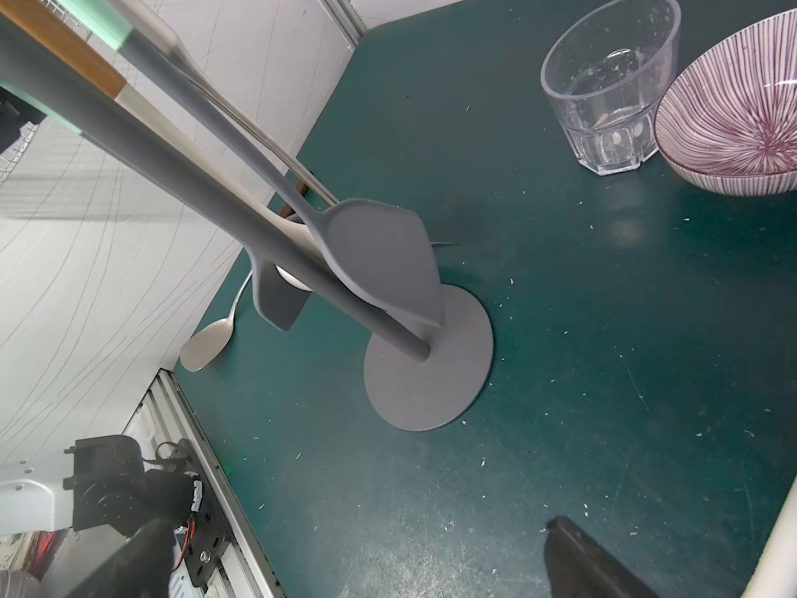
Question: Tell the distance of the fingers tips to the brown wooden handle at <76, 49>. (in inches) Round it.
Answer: 8in

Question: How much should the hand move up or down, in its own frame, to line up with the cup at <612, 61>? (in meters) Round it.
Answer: Up 0.13m

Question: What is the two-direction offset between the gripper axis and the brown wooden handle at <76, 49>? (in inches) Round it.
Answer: Left 5in / up 5in

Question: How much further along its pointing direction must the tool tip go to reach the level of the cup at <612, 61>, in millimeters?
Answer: 296mm

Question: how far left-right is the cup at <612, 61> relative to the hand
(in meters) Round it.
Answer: Right 0.20m

